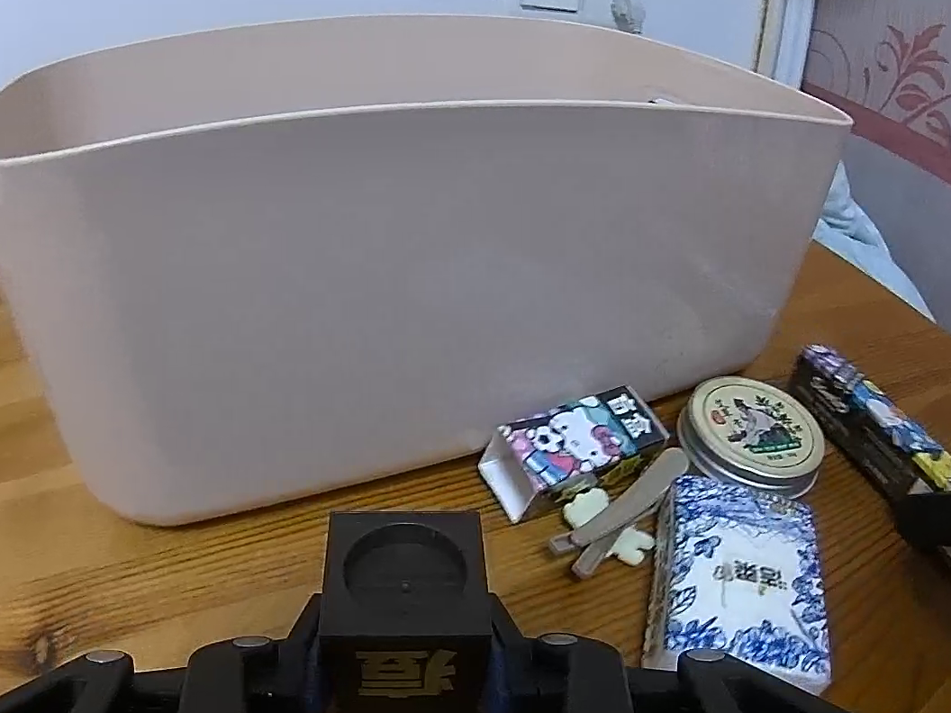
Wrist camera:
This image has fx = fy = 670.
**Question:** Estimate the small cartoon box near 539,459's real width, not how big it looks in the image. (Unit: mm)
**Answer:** 26mm.

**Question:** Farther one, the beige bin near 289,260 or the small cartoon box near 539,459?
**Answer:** The small cartoon box.

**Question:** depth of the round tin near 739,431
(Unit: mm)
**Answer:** 204mm.

